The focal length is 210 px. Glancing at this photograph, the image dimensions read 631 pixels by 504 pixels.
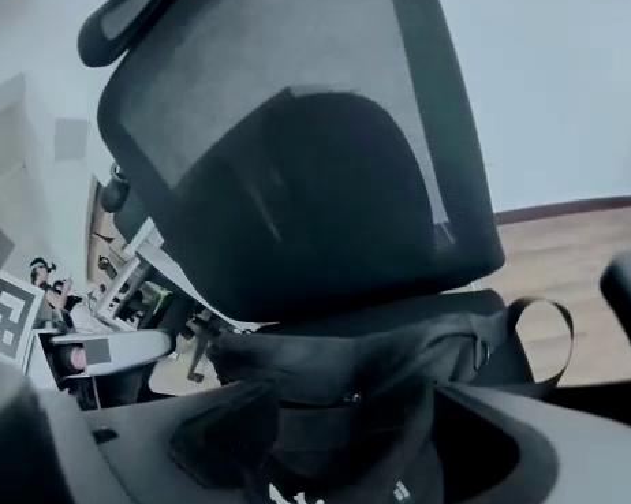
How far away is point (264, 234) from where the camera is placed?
0.255 metres

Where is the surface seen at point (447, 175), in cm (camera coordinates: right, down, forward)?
(11.4, -7.3, 15.9)

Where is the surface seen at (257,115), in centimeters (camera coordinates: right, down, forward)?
(-5.9, -13.3, 18.9)

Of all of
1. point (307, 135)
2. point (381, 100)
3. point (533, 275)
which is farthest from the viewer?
point (533, 275)

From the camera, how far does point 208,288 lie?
0.342 metres

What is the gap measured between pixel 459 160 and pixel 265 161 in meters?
0.184

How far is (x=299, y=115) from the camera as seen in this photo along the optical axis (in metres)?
0.179

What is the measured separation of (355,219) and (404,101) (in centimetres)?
11.9

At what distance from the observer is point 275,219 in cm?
24.0

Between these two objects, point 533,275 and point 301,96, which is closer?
point 301,96

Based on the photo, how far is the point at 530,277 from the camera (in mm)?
478

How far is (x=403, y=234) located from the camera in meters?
0.205

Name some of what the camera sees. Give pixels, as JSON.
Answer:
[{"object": "bag", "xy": [350, 485]}]

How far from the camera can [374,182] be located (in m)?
0.188

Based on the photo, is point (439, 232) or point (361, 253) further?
point (361, 253)

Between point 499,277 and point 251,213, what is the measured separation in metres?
0.810

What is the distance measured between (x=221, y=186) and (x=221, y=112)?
0.269 feet

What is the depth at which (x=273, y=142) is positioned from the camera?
198mm
